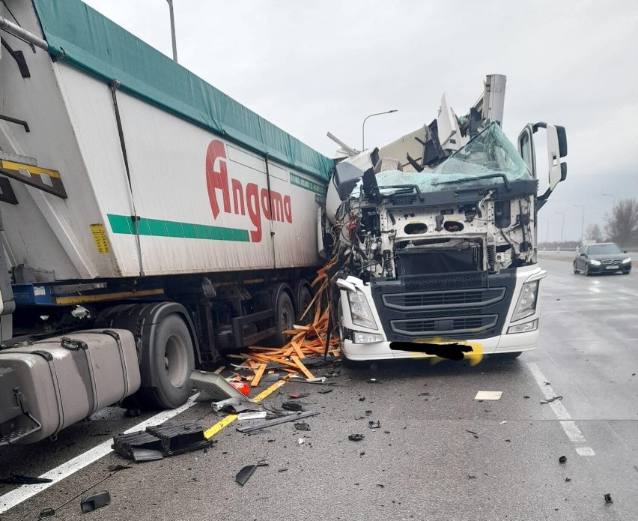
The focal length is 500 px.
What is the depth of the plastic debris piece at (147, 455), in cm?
398.2
